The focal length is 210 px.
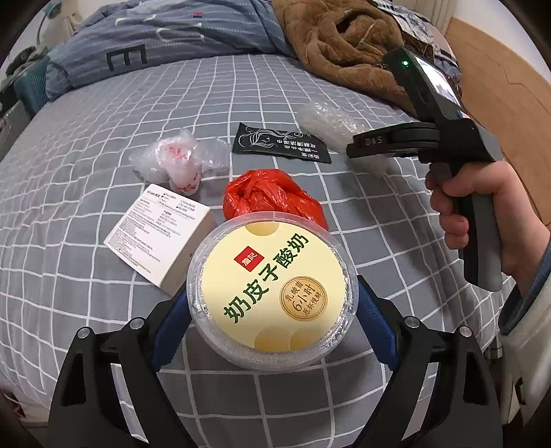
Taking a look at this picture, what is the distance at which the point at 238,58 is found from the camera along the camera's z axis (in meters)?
0.50

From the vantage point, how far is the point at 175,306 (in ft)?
0.28

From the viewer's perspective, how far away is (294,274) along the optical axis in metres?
0.10

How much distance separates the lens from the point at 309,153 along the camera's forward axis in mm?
248

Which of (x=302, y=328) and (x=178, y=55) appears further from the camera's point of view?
(x=178, y=55)

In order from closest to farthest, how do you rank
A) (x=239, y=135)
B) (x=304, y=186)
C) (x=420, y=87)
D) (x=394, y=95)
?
1. (x=420, y=87)
2. (x=304, y=186)
3. (x=239, y=135)
4. (x=394, y=95)

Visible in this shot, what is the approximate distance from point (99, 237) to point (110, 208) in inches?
1.41

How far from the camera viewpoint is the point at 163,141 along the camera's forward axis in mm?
164

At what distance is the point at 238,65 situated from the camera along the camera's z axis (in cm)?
45.9

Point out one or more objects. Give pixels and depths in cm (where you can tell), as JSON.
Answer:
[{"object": "red plastic bag", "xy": [271, 196], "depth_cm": 14.3}, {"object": "bubble wrap", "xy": [327, 120], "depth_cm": 24.9}, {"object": "black sachet", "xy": [281, 143], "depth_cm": 25.3}, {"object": "round yogurt tub", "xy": [271, 293], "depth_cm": 9.4}, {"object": "crumpled clear wrapper", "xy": [179, 161]}, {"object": "white box", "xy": [155, 234], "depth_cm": 13.8}]

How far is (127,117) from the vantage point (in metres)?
0.28

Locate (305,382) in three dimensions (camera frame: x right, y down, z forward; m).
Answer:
(0.023, 0.113, 0.122)

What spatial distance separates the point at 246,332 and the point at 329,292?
4.3 centimetres

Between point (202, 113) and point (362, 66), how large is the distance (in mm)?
450

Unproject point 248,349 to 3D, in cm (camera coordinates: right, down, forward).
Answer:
(-1.1, 5.2, 7.9)

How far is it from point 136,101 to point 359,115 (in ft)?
1.51

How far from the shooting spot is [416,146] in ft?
0.39

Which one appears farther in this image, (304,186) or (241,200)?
(304,186)
